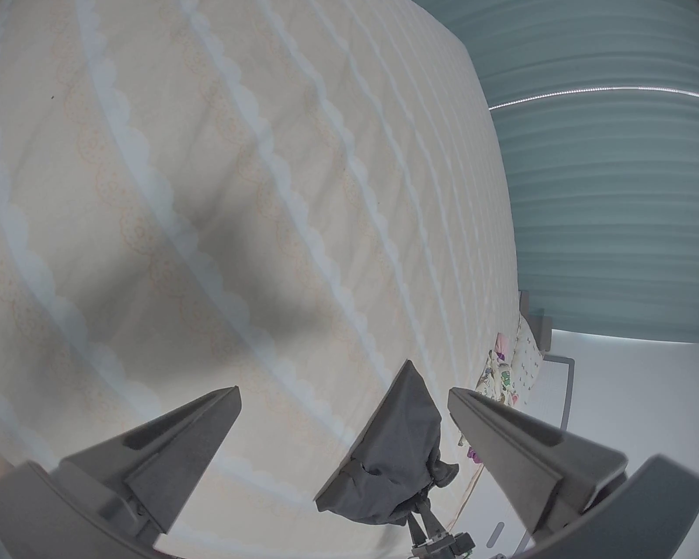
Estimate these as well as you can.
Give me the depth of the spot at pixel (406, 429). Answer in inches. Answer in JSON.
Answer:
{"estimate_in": 9.7}
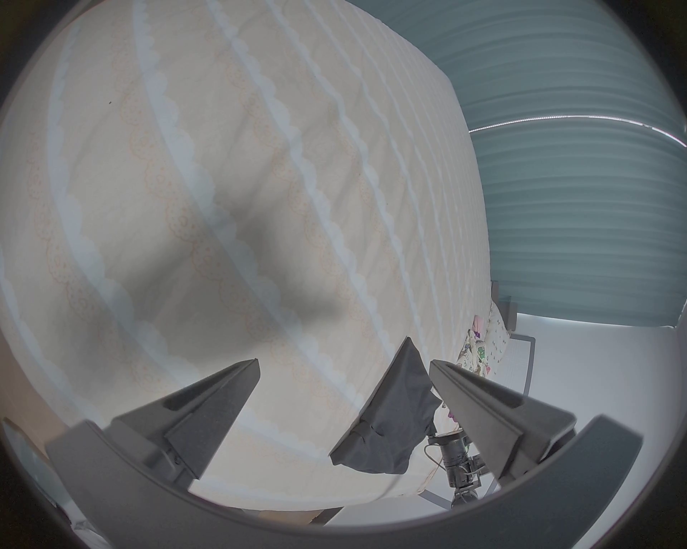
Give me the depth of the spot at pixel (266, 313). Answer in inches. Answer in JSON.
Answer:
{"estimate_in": 4.8}
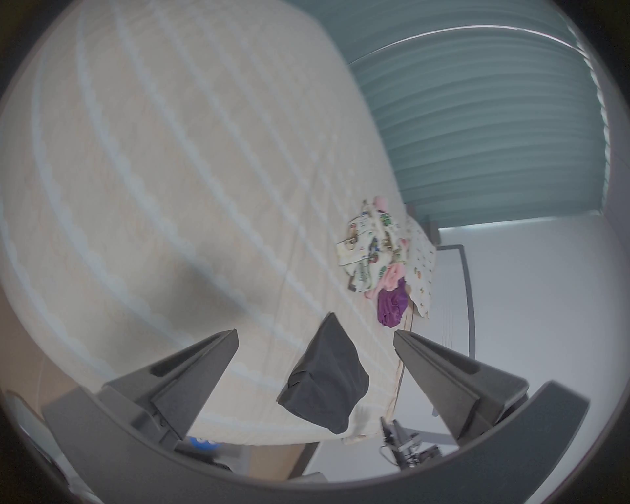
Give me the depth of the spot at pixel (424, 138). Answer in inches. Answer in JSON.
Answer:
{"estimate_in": 42.2}
